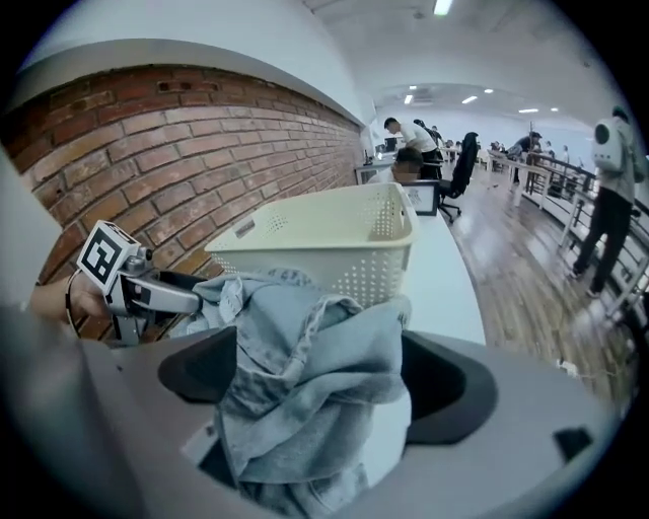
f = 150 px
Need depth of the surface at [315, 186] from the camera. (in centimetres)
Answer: 96.1 centimetres
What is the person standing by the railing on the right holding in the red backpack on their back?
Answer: The backpack is white or pale, not red, and its contents can't be seen.
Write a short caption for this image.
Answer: Gripper handling denim near a laundry basket
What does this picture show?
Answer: A fisheye view from a gripper shows denim clothing held in front of a plastic basket on a white table, with a brick wall on the left and people in a large room behind.
